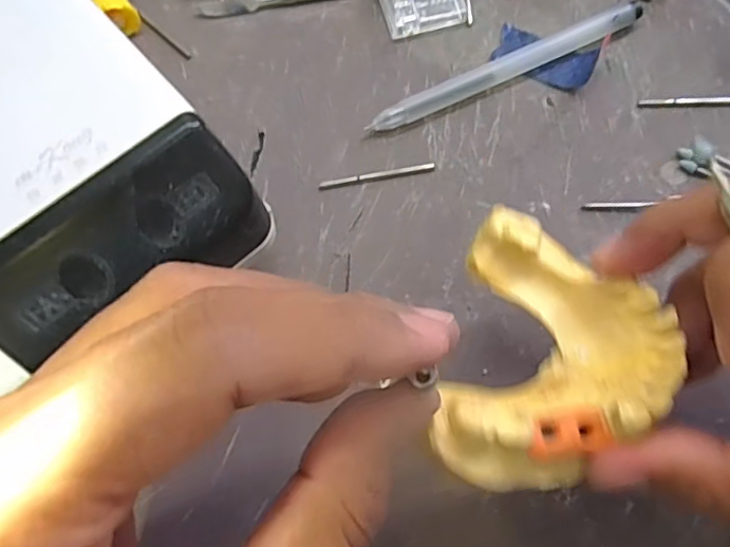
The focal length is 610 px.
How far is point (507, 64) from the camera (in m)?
0.246
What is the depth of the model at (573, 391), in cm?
15.9
